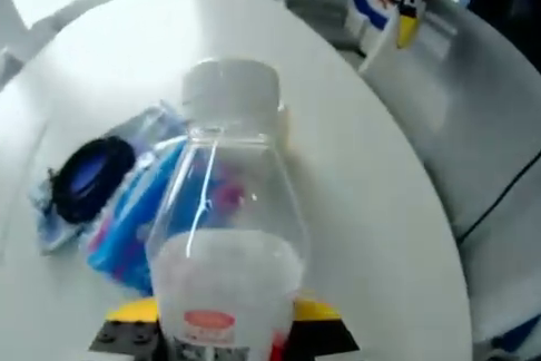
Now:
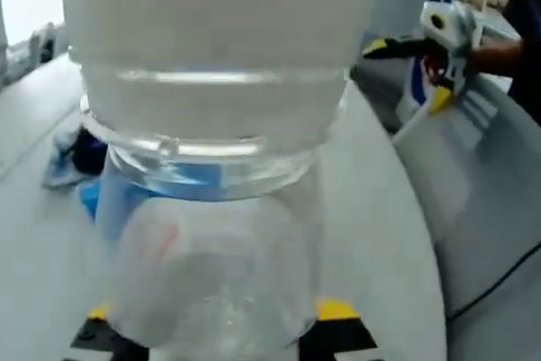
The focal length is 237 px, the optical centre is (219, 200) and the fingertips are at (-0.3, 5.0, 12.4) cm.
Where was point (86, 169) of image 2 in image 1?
[79, 219]
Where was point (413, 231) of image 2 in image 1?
[405, 162]
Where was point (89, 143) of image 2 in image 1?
[69, 187]
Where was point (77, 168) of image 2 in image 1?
[68, 221]
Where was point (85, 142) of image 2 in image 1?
[64, 188]
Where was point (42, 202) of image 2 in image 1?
[50, 269]
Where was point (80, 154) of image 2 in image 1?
[64, 204]
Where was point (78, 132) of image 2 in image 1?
[49, 180]
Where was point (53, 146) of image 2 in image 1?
[33, 207]
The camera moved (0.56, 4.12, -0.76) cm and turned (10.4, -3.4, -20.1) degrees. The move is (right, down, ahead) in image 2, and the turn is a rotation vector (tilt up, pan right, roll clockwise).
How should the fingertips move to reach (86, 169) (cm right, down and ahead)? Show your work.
In image 1: (79, 219)
Lens distortion: large, but it has little effect on this depth
Without the rotation = (79, 219) rotated by (-10.4, 3.4, 20.1) degrees = (90, 214)
Disparity in y = 214 - 169 = 45 px
Pixels from centre = 214 - 200 = 14 px
Depth = (focal length · move down - pixels from centre · move ahead) / disparity = (237 · 4.12 - 14 · (-0.76)) / 45 = (976.44 - (-10.64)) / 45 = 987.08 / 45 = 21.9 cm
Right of the camera ≈ -14.0 cm
Down from the camera ≈ -3.2 cm
Offset = (right, down, depth) - fingertips = (-14.0, -3.2, 21.9) - (-0.3, 5.0, 12.4) = (-13.7, -8.2, 9.5) cm
Between the fingers? no
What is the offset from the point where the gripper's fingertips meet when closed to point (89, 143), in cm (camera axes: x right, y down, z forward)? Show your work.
In image 1: (69, 187)
Lens distortion: large, but it has little effect on this depth
Without the rotation = (69, 187) rotated by (-10.4, 3.4, 20.1) degrees = (95, 183)
Disparity in y = 183 - 143 = 40 px
Pixels from centre = 183 - 200 = -17 px
Depth = (focal length · move down - pixels from centre · move ahead) / disparity = (237 · 4.12 - (-17) · (-0.76)) / 40 = (976.44 - 12.92) / 40 = 963.52 / 40 = 24.1 cm
Right of the camera ≈ -15.2 cm
Down from the camera ≈ -6.7 cm
Offset = (right, down, depth) - fingertips = (-15.2, -6.7, 24.1) - (-0.3, 5.0, 12.4) = (-14.9, -11.7, 11.7) cm
Between the fingers? no
